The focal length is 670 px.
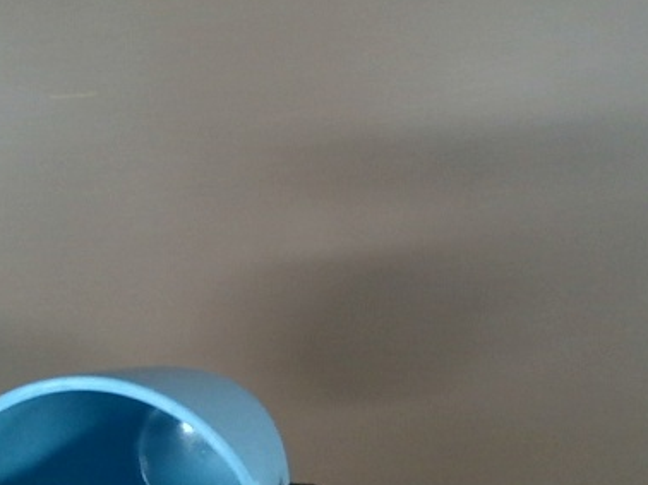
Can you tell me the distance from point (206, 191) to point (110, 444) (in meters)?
0.164

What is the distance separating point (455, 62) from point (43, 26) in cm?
19.9

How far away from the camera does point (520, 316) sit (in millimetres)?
375

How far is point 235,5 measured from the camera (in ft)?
1.068

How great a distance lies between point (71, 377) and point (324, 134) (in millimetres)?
228

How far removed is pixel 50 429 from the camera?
17.2 centimetres

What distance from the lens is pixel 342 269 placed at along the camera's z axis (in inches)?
13.93

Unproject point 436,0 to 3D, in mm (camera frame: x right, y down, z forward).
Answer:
(56, -120, 341)

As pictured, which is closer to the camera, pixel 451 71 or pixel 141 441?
pixel 141 441

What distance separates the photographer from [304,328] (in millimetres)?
355

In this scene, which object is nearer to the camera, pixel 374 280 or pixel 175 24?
pixel 175 24

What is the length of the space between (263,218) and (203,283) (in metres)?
0.046

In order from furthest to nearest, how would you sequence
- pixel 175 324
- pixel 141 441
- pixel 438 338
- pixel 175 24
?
pixel 438 338, pixel 175 324, pixel 175 24, pixel 141 441

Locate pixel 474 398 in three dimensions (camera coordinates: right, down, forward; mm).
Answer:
(86, 90, 378)

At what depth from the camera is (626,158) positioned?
37.2 centimetres

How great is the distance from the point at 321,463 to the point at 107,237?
0.170 meters

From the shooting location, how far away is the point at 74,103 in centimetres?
32.0

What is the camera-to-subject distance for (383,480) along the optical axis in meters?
0.376

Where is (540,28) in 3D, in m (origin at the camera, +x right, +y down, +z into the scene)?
(0.112, -0.110, 0.352)

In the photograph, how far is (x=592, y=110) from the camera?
14.32 inches

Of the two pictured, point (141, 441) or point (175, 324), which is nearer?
point (141, 441)

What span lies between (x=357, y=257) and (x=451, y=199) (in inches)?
2.33

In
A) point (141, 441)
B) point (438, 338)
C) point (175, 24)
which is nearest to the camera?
point (141, 441)
